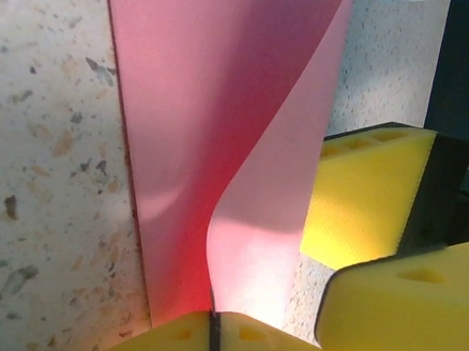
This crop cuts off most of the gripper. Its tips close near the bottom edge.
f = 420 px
### Are the gripper fingertips closer than 3cm to the paper seen at <221, 87>? Return JSON.
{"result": false}

